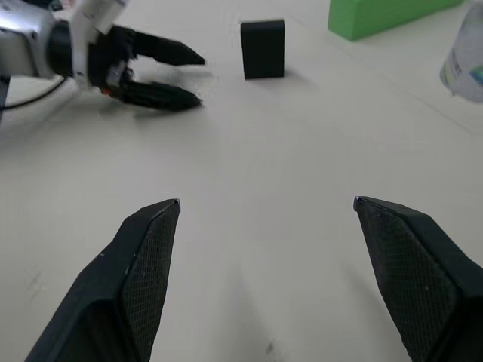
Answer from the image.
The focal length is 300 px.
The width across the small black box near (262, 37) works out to 4.4 centimetres.
